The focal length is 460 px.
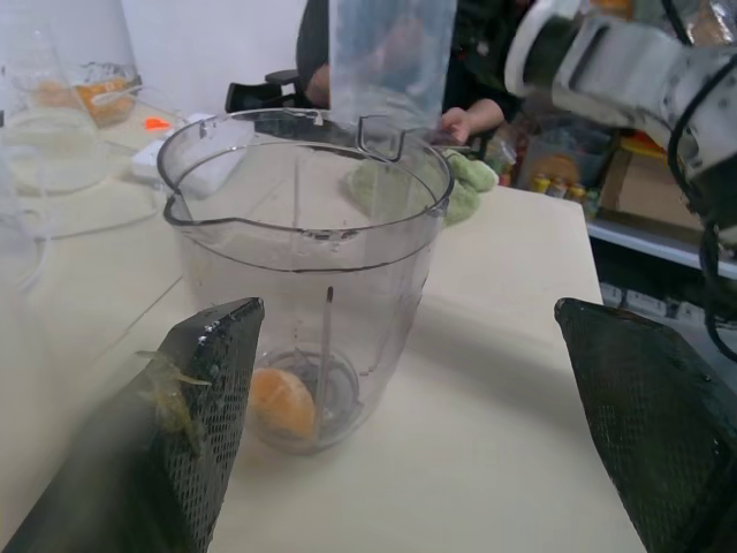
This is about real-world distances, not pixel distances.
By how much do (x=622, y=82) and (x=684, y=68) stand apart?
0.101 ft

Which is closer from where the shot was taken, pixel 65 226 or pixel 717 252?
pixel 717 252

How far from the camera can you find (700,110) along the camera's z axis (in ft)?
0.819

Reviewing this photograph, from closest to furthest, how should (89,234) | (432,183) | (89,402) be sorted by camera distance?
1. (432,183)
2. (89,402)
3. (89,234)

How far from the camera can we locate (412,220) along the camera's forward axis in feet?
0.523

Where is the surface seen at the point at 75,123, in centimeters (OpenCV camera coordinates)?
(-34.1, -17.9, 51.6)

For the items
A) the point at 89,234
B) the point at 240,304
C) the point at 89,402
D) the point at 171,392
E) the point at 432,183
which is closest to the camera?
the point at 171,392

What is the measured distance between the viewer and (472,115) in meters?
0.913

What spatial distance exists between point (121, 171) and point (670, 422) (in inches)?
24.12

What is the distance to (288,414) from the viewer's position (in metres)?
0.247

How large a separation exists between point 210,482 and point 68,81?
1.906ft

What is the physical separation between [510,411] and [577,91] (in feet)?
0.724

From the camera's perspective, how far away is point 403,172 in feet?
0.806

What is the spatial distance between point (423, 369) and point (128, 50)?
3.127 feet

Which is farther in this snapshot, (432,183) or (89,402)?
(89,402)

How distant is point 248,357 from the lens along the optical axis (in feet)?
0.290

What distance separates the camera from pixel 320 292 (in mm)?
171

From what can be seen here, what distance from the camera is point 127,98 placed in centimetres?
65.8

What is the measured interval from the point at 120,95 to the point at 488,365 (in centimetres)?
63.2

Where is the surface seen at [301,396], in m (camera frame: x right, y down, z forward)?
(-0.035, 0.061, 0.232)

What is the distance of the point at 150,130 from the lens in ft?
2.143

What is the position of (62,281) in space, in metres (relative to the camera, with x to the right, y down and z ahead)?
(-0.263, 0.003, 0.383)

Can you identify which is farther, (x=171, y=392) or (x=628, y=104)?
(x=628, y=104)
